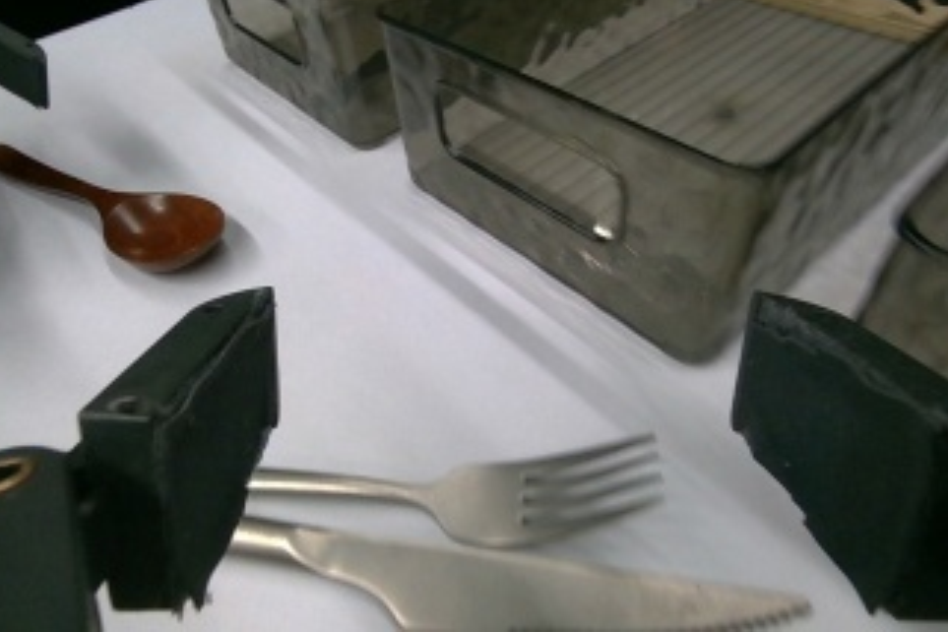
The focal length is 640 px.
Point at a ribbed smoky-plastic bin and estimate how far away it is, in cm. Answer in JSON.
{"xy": [680, 87], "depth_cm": 31.2}
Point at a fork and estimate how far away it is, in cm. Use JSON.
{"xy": [500, 506], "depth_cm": 17.4}
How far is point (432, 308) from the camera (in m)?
0.230
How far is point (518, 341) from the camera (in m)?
0.214
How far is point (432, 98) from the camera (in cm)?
23.0
